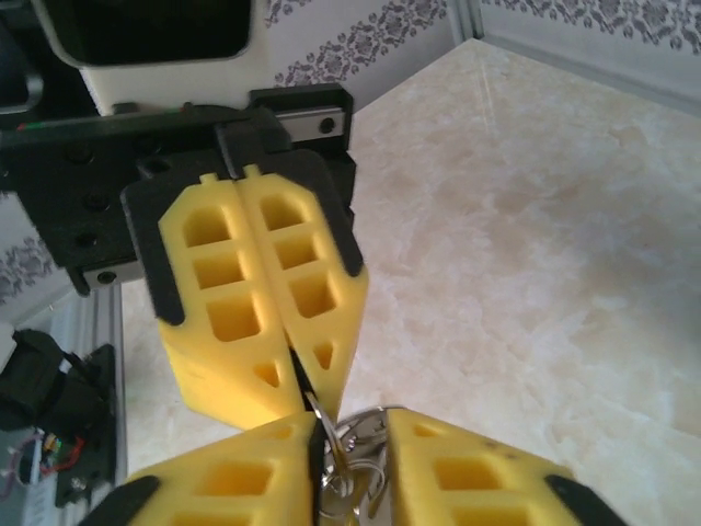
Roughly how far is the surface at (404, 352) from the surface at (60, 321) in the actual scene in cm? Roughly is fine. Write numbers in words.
fifty-eight centimetres
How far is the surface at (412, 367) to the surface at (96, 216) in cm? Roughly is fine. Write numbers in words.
thirty-two centimetres
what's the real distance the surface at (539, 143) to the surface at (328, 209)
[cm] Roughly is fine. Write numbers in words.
forty-eight centimetres
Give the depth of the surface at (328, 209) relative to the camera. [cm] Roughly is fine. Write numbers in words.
eleven centimetres
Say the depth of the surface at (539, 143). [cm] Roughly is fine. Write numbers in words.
fifty-one centimetres
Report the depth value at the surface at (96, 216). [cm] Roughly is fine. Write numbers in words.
twelve centimetres
